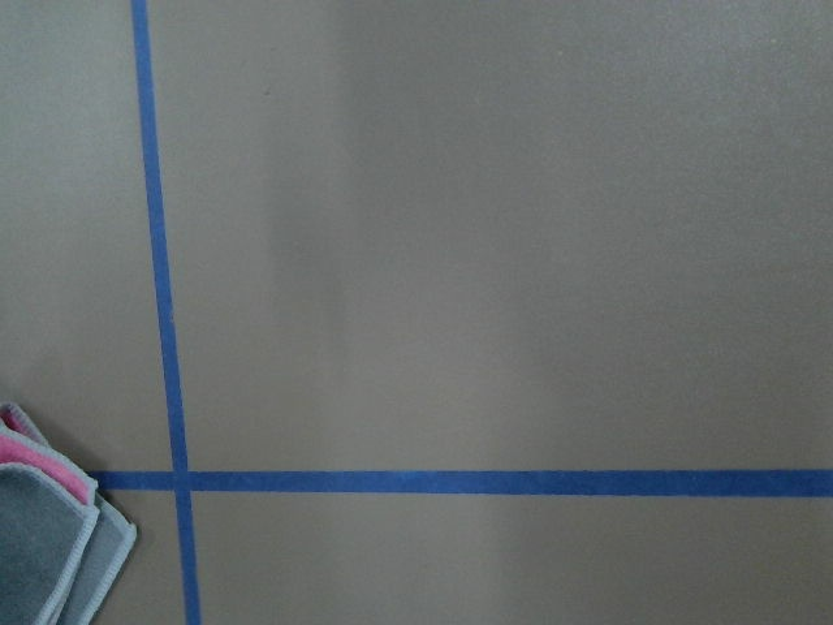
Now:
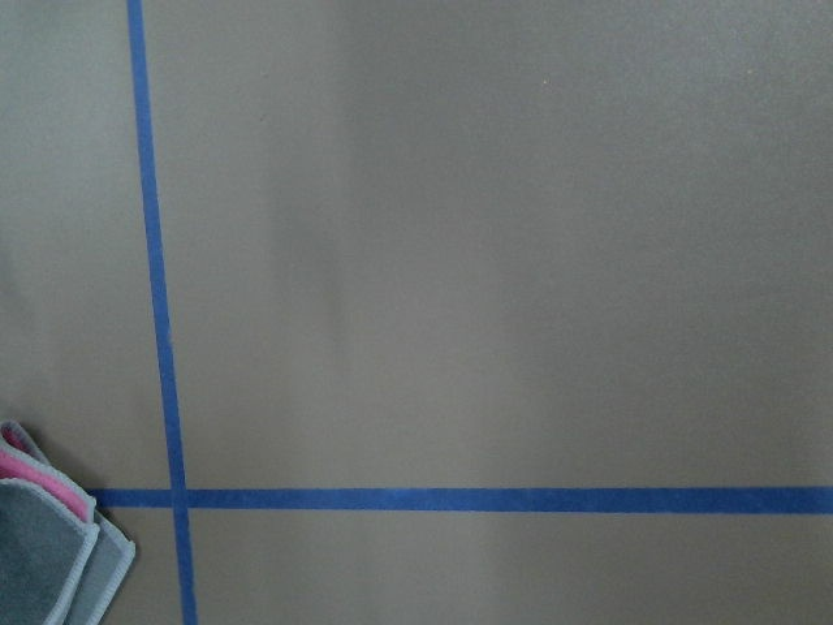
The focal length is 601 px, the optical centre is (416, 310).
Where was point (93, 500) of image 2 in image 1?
[94, 482]
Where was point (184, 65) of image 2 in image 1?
[187, 38]
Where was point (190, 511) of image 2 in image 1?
[193, 493]
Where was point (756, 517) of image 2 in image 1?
[775, 500]
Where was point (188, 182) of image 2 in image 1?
[191, 159]
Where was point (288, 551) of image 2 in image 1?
[292, 534]
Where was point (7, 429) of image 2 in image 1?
[6, 410]
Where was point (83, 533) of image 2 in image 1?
[83, 515]
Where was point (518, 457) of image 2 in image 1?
[529, 439]
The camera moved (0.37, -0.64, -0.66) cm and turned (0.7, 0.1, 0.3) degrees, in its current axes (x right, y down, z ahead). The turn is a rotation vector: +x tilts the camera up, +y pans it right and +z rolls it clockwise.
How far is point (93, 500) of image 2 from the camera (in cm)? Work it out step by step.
Same point in image 1: (94, 482)
Lens distortion: small
With the camera's turn undone = (94, 482) rotated by (-0.7, -0.1, -0.3) degrees = (92, 492)
Shift in y = 492 − 500 = -8 px, too small to triangulate
Depth by eye ≈ 33.3 cm
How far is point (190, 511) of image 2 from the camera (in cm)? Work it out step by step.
Same point in image 1: (193, 493)
Lens distortion: small
With the camera's turn undone = (193, 493) rotated by (-0.7, -0.1, -0.3) degrees = (192, 502)
Shift in y = 502 − 511 = -9 px, too small to triangulate
Depth by eye ≈ 31.3 cm
